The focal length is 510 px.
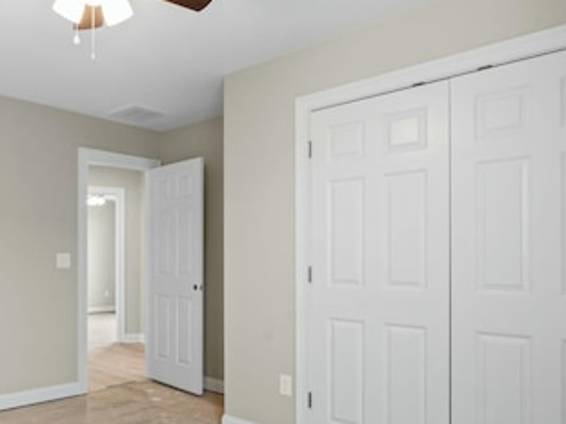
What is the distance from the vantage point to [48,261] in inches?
157

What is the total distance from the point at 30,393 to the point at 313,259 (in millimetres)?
2563

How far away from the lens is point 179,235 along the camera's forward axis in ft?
15.3

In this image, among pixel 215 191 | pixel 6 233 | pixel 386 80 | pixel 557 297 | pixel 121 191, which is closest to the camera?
pixel 557 297

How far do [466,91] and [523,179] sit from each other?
0.51 meters

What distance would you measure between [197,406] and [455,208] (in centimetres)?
252

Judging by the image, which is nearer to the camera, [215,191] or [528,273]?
[528,273]

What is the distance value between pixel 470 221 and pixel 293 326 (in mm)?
1147

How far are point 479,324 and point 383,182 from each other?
0.86m

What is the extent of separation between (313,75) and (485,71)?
0.93 m

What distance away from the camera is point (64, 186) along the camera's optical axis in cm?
416

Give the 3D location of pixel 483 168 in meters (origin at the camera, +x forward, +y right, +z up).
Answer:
(2.70, 0.89, 0.19)

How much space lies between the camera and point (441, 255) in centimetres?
278

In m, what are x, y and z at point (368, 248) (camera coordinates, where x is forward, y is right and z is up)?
(3.00, 0.44, -0.21)

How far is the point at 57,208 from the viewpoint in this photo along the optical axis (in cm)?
409

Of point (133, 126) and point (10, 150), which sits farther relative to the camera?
point (133, 126)

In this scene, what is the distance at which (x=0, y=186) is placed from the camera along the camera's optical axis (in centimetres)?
369

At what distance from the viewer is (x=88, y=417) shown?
3482 millimetres

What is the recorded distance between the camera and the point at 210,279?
15.4 ft

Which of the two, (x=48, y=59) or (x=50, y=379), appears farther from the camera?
(x=50, y=379)

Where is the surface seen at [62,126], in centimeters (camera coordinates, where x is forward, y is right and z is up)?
(419, -191, 75)

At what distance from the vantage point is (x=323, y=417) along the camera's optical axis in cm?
305

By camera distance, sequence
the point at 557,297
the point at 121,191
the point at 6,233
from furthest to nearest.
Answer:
the point at 121,191, the point at 6,233, the point at 557,297
